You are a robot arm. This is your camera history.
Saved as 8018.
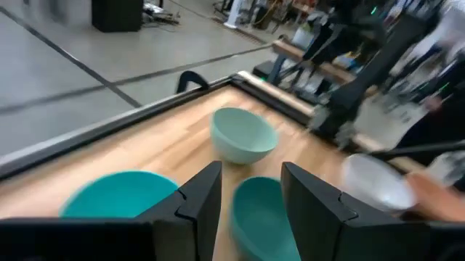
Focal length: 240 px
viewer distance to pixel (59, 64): 214 cm
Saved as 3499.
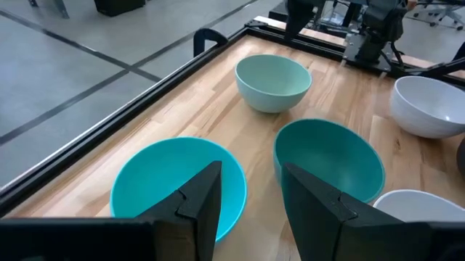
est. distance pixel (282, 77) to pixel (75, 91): 193 cm
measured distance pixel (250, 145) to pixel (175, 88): 22 cm
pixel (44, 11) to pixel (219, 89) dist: 363 cm
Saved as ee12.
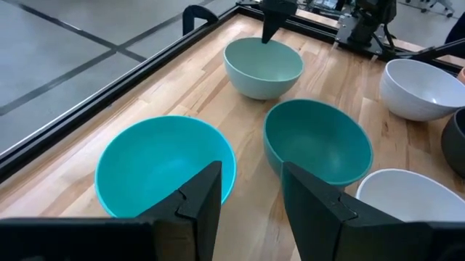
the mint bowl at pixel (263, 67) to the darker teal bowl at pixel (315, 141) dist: 21 cm
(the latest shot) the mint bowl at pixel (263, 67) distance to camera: 50 cm
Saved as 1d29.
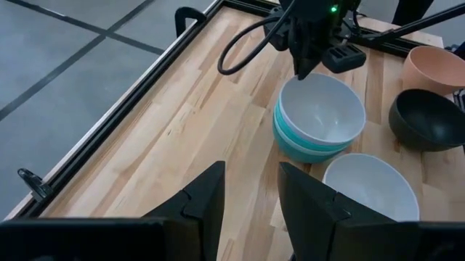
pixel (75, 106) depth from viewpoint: 160 cm
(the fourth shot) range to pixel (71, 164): 43 cm
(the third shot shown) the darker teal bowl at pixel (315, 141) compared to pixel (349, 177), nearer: Pixel (349, 177)
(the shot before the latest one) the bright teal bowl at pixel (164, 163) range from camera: 32 cm
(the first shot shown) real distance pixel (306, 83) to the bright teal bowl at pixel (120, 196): 302 cm
